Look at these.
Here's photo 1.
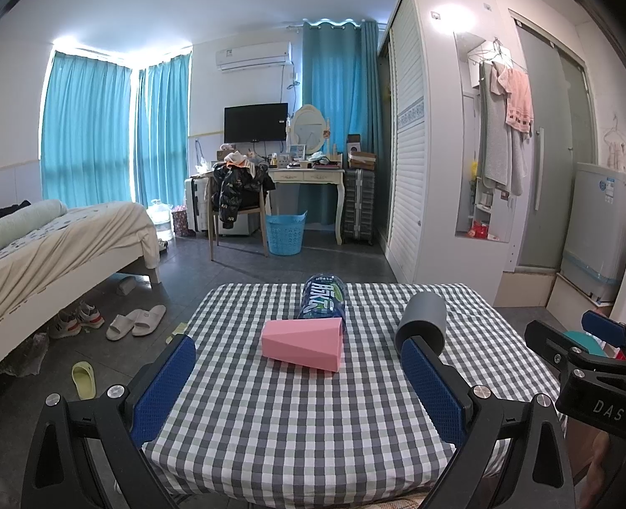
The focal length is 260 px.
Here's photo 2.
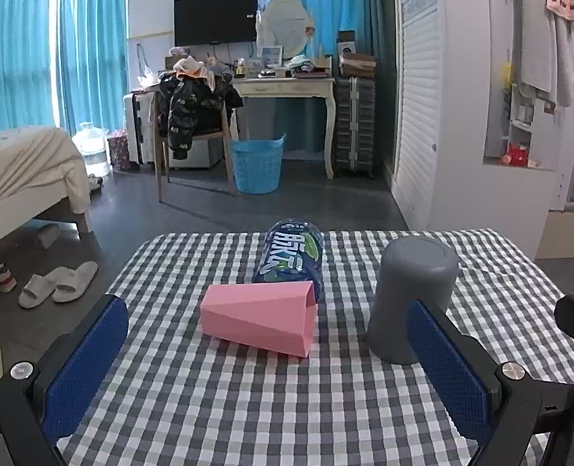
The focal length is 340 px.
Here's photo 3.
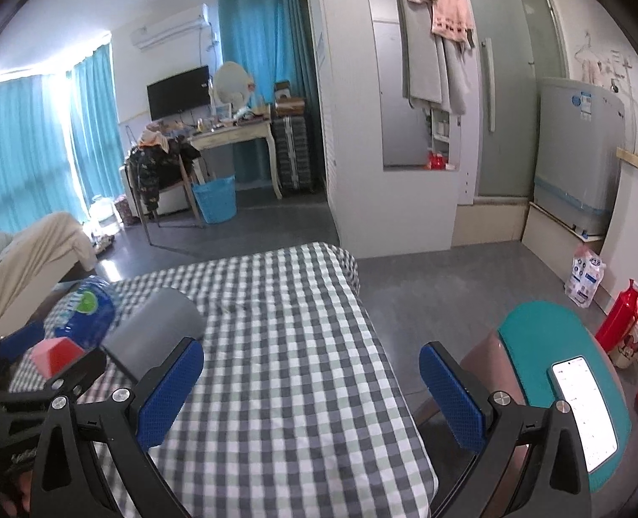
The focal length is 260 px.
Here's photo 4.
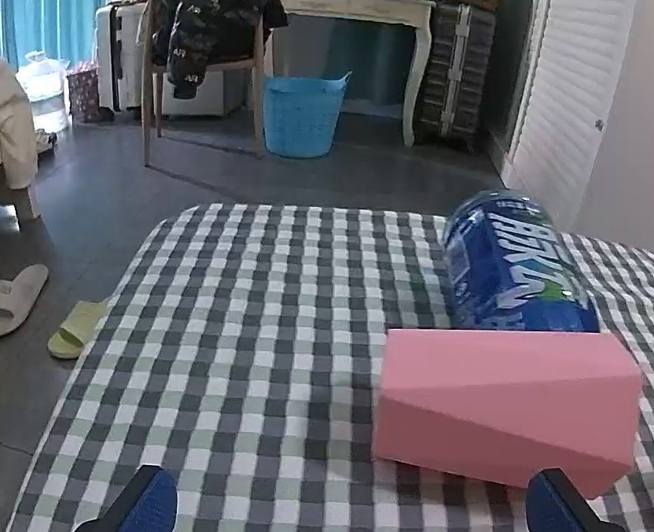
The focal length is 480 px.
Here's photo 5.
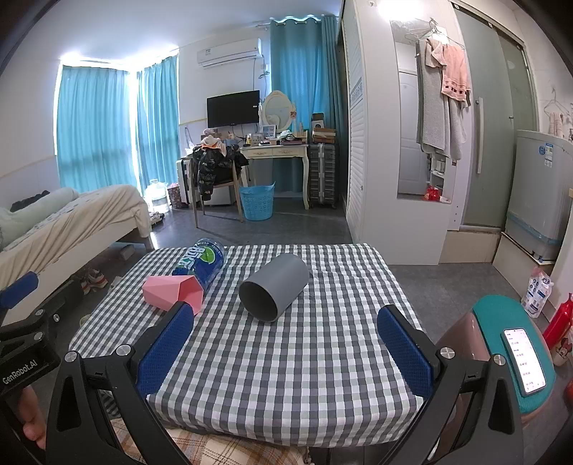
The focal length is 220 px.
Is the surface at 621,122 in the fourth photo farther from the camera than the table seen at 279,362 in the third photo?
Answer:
Yes
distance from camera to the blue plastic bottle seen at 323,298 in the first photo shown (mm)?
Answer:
Approx. 352 mm
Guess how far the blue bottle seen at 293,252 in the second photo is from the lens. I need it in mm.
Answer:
Approx. 342 mm
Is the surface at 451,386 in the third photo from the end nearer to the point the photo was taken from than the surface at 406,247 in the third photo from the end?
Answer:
Yes
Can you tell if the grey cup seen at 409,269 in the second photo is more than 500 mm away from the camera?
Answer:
No
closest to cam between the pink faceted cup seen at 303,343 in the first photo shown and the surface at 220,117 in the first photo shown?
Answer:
The pink faceted cup seen at 303,343 in the first photo shown
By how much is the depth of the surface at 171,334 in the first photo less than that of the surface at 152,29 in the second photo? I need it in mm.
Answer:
1384 mm
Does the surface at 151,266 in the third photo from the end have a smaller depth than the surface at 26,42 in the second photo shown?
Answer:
Yes
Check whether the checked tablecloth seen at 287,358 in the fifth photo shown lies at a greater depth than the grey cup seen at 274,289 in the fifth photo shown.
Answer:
No
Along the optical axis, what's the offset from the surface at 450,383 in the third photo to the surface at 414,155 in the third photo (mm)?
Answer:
Approx. 973 mm
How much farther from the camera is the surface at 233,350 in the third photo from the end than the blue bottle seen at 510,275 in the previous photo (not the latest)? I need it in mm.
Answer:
51 mm
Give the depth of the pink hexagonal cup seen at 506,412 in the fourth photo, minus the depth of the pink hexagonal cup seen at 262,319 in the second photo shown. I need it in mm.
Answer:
-128 mm
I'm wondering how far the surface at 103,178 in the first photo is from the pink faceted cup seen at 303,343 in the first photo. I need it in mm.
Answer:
Approx. 3442 mm
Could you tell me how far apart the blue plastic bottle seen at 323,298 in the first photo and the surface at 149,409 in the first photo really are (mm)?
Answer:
Approx. 301 mm
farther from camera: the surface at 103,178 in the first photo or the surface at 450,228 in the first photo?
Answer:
The surface at 103,178 in the first photo
